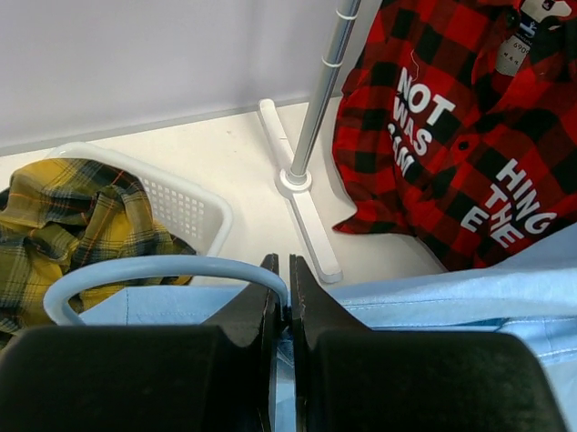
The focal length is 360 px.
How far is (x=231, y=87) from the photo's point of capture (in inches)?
25.85

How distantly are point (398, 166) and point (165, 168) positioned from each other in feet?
1.269

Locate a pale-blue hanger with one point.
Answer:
[162,268]

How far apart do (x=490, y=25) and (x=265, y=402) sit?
47.9cm

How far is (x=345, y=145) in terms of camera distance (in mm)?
624

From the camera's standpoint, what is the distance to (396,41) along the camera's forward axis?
514 millimetres

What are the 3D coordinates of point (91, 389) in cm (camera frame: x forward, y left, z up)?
(3.1, 1.7, -1.5)

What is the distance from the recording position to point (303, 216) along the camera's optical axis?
0.568 meters

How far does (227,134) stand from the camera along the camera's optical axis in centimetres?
66.0

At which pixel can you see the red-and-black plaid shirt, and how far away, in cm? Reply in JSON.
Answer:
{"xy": [453, 135], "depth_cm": 48.1}

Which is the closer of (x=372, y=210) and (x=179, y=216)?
(x=179, y=216)

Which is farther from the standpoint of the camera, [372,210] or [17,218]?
[372,210]

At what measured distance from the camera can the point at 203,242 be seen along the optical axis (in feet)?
1.696

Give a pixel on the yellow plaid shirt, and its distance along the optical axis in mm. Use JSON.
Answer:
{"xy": [80, 226], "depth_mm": 396}

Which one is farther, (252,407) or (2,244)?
(2,244)

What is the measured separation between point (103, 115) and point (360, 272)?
0.510 meters

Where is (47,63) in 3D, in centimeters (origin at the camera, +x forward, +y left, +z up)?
(50.4, 34.3, 21.8)

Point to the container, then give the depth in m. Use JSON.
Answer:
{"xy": [194, 212], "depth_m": 0.490}

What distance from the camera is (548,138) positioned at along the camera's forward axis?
390 millimetres

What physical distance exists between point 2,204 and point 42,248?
2.57 inches

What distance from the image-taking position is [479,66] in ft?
1.323
